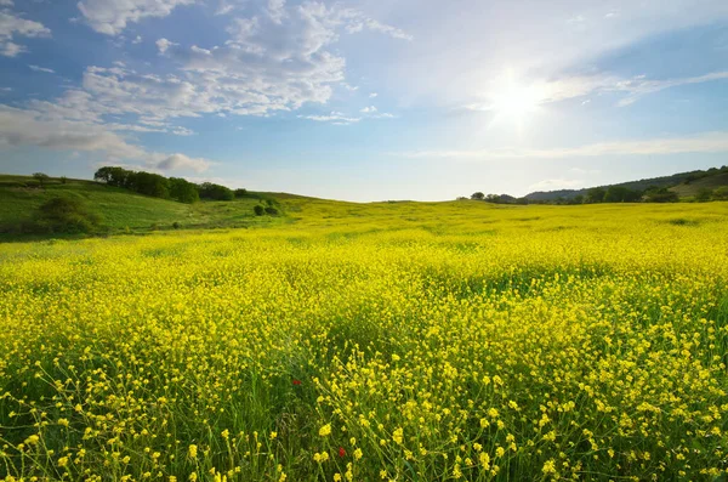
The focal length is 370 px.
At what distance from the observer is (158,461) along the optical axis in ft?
10.0

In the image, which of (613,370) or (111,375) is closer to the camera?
(613,370)

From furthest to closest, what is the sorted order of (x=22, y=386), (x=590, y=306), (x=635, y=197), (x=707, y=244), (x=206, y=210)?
1. (x=635, y=197)
2. (x=206, y=210)
3. (x=707, y=244)
4. (x=590, y=306)
5. (x=22, y=386)

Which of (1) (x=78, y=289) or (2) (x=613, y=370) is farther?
(1) (x=78, y=289)

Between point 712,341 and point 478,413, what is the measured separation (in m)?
3.34

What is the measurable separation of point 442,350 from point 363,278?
4.48m

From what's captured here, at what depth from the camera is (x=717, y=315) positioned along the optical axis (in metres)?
5.11

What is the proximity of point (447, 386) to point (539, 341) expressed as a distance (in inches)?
56.8

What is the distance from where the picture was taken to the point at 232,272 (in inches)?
388

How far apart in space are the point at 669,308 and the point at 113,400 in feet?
21.0

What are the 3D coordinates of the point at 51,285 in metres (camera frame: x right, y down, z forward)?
(-8.36, 1.20, 9.91)

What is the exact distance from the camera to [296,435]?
3309mm

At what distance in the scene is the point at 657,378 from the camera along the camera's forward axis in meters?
3.28

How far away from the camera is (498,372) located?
12.4 feet

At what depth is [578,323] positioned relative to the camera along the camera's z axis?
4312mm

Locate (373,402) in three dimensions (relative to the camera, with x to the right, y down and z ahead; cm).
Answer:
(8, 146, 336)

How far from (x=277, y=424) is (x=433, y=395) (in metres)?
1.49

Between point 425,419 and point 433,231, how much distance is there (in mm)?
20034

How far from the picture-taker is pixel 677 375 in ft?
10.8

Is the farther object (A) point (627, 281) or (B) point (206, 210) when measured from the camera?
(B) point (206, 210)

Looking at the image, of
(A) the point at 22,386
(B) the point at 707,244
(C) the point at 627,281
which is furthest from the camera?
(B) the point at 707,244

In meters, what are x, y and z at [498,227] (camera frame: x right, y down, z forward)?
(7.88, -0.78, 21.78)

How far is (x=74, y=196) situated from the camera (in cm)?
4075
